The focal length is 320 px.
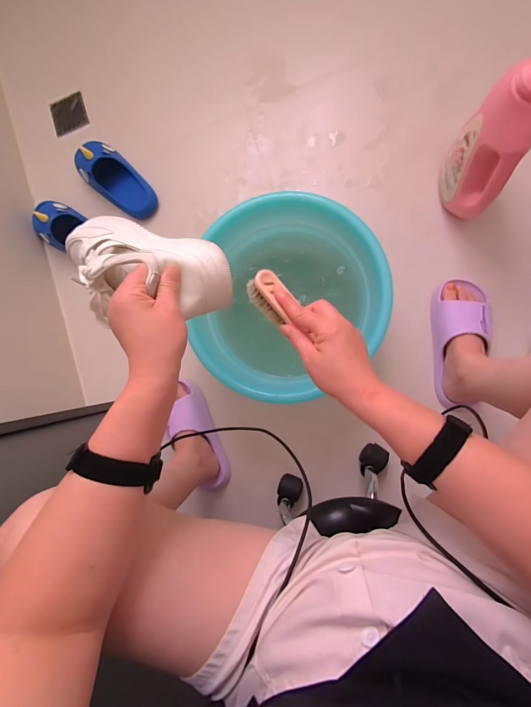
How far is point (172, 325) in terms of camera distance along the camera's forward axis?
306 mm

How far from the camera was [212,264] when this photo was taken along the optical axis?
354 mm

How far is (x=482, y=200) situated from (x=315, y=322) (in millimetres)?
445

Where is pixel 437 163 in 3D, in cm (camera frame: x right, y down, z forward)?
(34.9, -38.6, 65.7)

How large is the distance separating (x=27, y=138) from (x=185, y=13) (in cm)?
52.2

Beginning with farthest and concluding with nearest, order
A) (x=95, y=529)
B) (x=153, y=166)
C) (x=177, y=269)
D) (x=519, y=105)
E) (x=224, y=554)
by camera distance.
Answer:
1. (x=153, y=166)
2. (x=519, y=105)
3. (x=224, y=554)
4. (x=177, y=269)
5. (x=95, y=529)

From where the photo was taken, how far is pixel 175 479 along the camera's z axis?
0.530 m

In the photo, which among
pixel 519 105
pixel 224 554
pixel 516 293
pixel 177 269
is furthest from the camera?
pixel 516 293

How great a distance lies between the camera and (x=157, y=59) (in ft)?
2.703

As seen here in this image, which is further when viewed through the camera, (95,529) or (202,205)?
(202,205)

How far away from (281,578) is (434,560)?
0.550ft

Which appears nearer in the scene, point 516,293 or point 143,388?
point 143,388

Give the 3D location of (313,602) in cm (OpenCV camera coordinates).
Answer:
(4.7, 24.6, 31.9)

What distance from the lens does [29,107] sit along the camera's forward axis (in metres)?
0.848

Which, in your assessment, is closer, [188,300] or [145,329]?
[145,329]

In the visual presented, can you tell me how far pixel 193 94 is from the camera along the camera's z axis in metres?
0.795

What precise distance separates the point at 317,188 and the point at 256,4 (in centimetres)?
53.4

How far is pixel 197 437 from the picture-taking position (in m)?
0.673

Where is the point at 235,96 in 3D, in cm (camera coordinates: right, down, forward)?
(-7.1, -61.6, 77.5)

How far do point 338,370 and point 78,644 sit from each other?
0.309m

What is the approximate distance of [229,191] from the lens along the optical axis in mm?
760

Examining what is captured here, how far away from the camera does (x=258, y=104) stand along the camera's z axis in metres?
0.768

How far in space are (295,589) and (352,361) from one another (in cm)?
25.3
